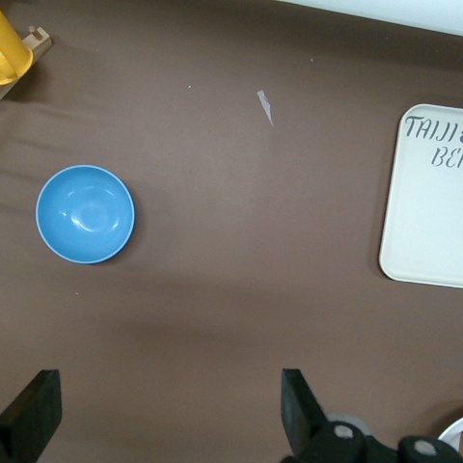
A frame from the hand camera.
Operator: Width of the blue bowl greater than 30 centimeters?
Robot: nope
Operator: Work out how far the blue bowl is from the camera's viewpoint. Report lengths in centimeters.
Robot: 54.3 centimeters
